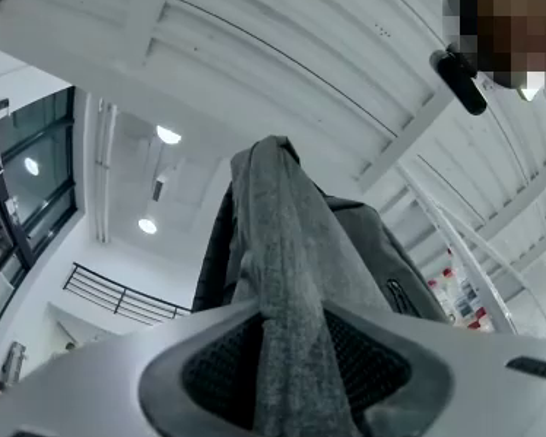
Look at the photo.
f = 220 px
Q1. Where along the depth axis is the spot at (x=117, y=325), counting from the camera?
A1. I'd say 3.95m.

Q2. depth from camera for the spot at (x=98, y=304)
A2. 3.93m or so.

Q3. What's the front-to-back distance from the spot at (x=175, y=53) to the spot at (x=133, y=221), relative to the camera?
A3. Depth difference is 3.12m.

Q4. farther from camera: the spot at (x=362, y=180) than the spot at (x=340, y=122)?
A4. yep

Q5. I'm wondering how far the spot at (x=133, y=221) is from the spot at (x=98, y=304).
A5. ~1.93m

